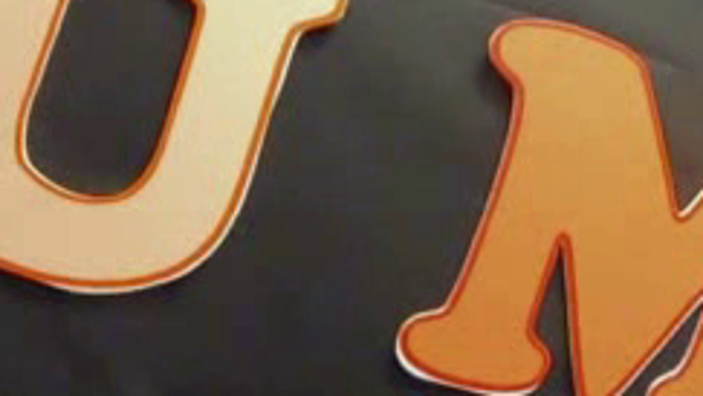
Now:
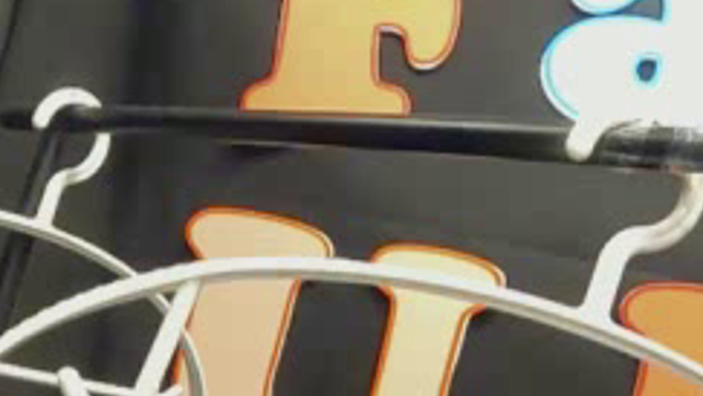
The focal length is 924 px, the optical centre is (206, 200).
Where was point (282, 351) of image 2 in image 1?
[45, 73]
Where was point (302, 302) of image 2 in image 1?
[77, 9]
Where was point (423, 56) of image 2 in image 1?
out of view
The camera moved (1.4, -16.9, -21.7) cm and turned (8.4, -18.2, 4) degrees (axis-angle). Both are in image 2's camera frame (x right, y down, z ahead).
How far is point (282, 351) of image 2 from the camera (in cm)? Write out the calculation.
Same point in image 1: (45, 73)
Lens distortion: too large to triangulate
Estimated depth: about 88.7 cm
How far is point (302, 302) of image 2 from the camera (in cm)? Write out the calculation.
Same point in image 1: (77, 9)
Lens distortion: too large to triangulate
Estimated depth: about 89.5 cm
